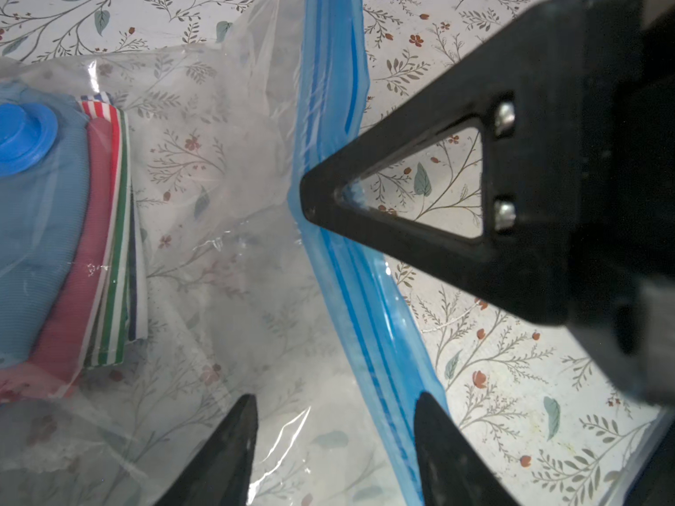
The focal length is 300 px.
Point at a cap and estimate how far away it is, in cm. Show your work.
Pixel: (11, 139)
Edge pixels: (13, 104), (13, 174)
Span in pixels = 174 - 104 = 70 px
Physical span ≈ 4.1 cm
Distance = focal length * physical span / span in pixels = 300 * 4.1 / 70 = 17.6 cm
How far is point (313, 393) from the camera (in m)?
0.21
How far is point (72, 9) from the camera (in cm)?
29.5
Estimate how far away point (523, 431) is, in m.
0.22
